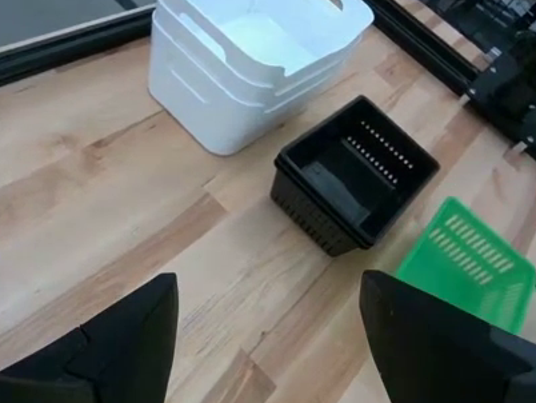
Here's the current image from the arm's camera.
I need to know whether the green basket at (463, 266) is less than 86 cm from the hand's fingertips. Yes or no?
Yes.

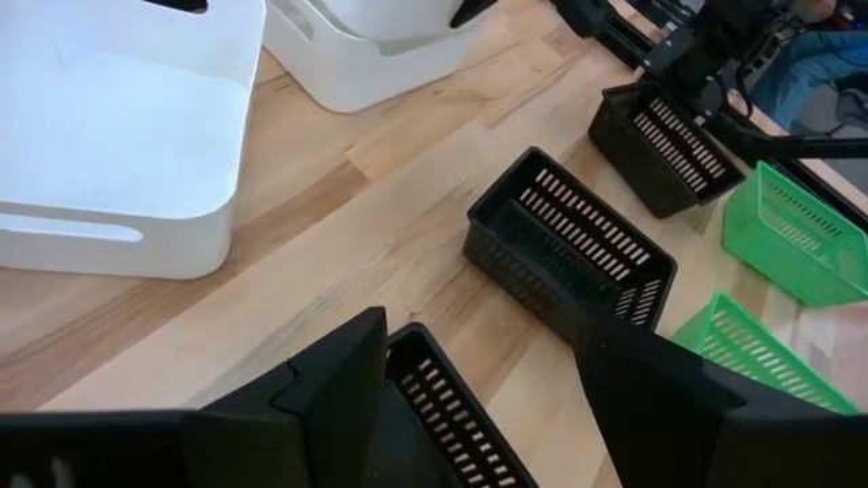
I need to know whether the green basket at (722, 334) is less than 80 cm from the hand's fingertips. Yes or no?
Yes.

